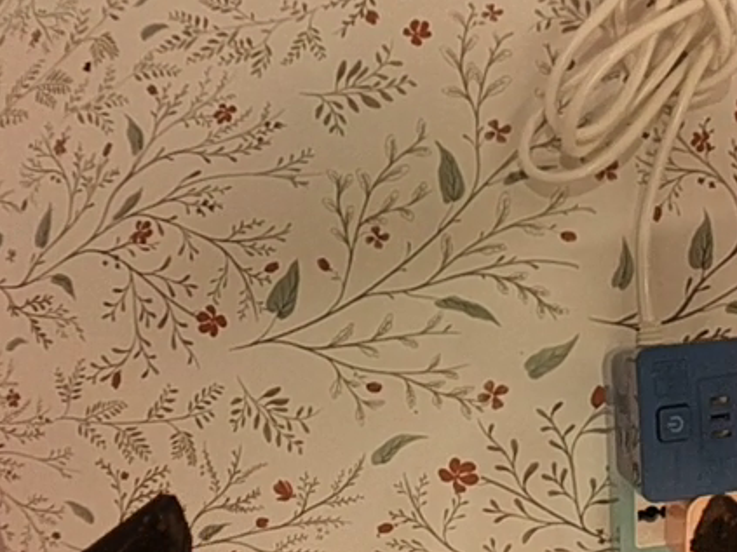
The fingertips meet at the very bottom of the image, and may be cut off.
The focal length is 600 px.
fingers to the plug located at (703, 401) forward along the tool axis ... 3.7 inches
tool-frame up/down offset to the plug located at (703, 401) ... Down: 2.1 inches
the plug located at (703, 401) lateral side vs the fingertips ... Right
